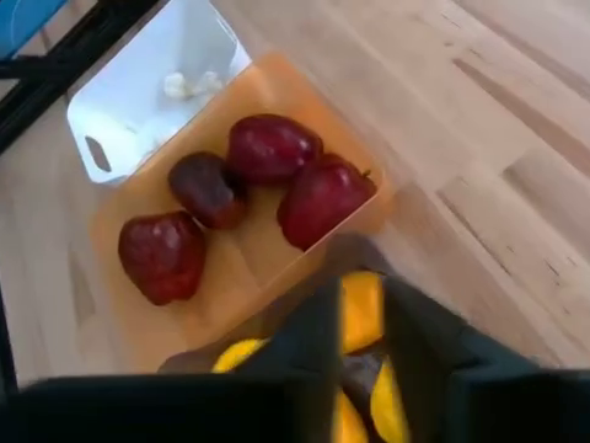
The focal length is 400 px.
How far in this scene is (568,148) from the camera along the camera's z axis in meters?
0.285

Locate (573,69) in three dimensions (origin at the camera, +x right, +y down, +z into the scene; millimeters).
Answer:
(223, -122, 299)

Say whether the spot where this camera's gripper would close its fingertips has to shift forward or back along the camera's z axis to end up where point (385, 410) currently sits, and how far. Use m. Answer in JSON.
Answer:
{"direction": "forward", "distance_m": 0.143}

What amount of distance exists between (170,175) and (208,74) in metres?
0.161

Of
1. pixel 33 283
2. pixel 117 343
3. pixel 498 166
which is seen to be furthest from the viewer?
pixel 33 283

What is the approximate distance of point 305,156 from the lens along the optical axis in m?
0.341

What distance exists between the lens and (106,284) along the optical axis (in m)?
0.467

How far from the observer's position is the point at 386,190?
0.290 m

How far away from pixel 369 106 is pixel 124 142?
0.303 meters

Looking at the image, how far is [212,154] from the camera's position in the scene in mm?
387

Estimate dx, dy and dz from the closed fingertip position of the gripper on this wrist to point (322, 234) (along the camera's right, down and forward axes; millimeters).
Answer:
(1, -9, 199)

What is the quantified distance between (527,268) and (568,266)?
26 mm

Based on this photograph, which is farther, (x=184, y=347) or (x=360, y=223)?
(x=184, y=347)

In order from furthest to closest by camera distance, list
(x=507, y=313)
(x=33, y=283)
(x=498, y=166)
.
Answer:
(x=33, y=283) → (x=498, y=166) → (x=507, y=313)

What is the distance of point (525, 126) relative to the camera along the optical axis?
0.304m

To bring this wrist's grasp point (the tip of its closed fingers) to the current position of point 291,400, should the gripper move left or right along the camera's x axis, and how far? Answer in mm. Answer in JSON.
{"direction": "left", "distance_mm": 21}

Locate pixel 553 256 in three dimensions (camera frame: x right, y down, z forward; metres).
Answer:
(0.186, 0.025, 0.270)

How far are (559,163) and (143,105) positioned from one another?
445mm

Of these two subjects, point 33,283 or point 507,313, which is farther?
point 33,283

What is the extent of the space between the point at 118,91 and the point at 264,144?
231mm

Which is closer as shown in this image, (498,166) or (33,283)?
(498,166)

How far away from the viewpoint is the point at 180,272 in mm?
363

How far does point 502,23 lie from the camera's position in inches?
13.32

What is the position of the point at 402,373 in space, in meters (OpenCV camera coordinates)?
(0.023, 0.033, 0.084)

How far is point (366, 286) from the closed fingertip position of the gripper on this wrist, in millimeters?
171

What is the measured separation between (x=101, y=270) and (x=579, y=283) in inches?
18.60

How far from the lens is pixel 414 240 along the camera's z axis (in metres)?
0.320
